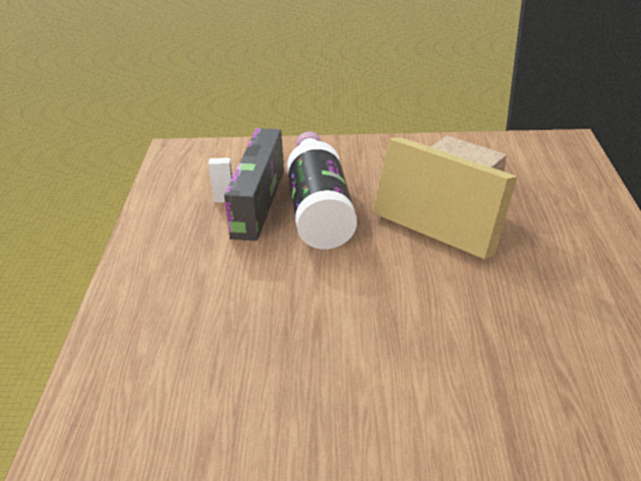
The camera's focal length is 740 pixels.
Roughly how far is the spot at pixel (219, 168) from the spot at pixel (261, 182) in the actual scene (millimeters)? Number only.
62
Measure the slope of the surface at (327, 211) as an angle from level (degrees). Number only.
90
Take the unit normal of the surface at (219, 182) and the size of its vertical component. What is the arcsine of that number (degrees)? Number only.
0
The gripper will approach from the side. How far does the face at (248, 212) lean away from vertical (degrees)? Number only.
0
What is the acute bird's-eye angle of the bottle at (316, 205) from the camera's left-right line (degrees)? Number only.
83
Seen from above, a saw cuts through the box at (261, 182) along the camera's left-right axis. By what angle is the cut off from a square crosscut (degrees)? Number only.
10
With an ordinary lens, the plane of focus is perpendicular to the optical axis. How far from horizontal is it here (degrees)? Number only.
55
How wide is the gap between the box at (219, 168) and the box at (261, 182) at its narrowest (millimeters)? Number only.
13
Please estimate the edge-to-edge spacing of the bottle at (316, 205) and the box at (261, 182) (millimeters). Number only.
13
